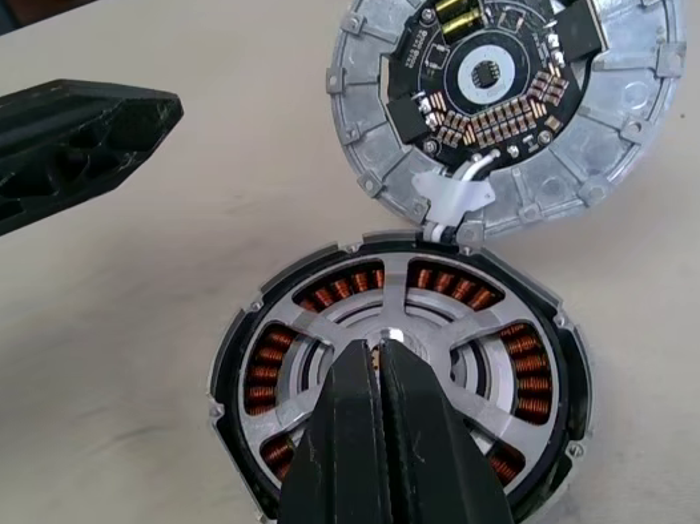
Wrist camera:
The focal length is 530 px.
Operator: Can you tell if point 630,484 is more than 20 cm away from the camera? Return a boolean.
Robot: false
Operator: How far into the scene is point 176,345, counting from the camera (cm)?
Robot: 17.5 cm
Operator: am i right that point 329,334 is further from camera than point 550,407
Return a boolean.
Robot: true
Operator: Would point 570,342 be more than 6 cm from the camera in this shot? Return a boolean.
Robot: true
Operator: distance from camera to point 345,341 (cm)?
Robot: 13.6 cm
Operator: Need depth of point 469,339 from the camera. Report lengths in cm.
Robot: 13.1 cm
